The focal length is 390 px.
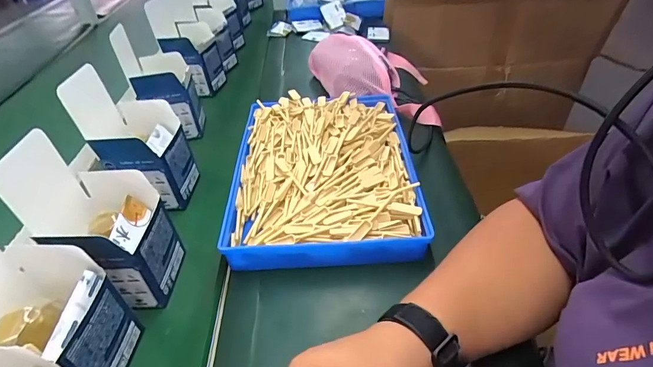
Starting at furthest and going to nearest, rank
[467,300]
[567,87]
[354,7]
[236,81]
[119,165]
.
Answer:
1. [567,87]
2. [354,7]
3. [236,81]
4. [119,165]
5. [467,300]

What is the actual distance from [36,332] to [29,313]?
16 mm

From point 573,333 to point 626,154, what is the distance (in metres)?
0.124

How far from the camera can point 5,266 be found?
1.085 feet

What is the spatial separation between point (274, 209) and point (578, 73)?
3.661 feet

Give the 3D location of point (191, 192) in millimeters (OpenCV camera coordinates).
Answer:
(-190, 13, 540)

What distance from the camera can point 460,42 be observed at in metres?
1.019

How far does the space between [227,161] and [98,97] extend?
223mm

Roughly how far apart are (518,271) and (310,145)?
0.986 feet

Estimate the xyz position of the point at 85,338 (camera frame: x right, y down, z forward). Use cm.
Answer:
(-19.4, 12.5, 30.9)

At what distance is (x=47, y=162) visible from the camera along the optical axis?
38.1 cm

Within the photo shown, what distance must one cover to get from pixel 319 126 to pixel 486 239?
28.2cm

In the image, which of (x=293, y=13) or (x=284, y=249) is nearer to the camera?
(x=284, y=249)

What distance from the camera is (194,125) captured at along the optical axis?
64.5 centimetres

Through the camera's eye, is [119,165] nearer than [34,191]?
No

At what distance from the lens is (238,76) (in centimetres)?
86.6

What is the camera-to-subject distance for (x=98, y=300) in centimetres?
32.9

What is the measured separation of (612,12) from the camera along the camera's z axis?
101.0 cm

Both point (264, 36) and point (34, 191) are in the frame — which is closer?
point (34, 191)

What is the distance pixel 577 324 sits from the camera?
264 mm

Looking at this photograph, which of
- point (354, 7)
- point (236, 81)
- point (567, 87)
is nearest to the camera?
point (236, 81)

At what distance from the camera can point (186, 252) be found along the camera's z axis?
46.7 centimetres

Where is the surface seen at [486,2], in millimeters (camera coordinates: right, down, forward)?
(389, -441, 942)
